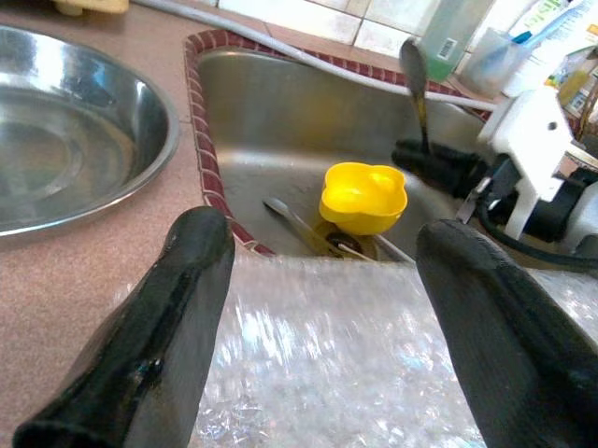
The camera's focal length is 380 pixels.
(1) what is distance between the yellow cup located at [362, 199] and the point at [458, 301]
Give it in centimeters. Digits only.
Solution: 40
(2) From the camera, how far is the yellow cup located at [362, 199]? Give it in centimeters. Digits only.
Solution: 47
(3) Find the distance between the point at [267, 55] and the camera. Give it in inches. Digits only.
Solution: 16
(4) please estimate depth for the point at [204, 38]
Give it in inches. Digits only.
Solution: 14
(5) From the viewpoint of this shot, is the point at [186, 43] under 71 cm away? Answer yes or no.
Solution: yes
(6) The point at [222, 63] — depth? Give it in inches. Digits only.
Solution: 15
